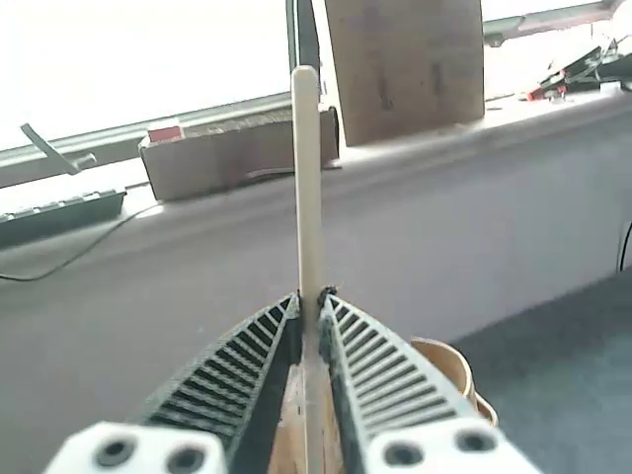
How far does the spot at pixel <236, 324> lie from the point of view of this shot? I'd estimate 47.5 centimeters.
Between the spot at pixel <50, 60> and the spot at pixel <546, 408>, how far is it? I'd say 77.7 centimeters.
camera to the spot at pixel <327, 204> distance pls The camera is 47.7 centimeters from the spot at pixel <327, 204>.
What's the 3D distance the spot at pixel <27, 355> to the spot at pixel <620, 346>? Roughly 63.1 centimeters in a straight line.
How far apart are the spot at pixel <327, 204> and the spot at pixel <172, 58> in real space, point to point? It's about 41.3 centimeters.
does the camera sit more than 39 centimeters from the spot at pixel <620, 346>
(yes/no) Yes.
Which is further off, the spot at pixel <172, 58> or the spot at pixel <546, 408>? The spot at pixel <172, 58> is deeper.
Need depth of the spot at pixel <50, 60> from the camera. Roughly 64.5 centimeters.
